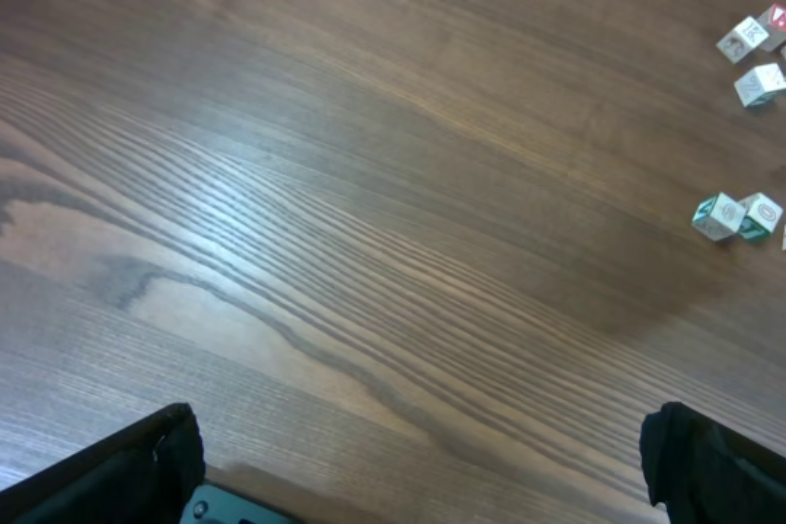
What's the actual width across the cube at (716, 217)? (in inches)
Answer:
1.6 in
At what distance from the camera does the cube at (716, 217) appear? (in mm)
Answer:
436 mm
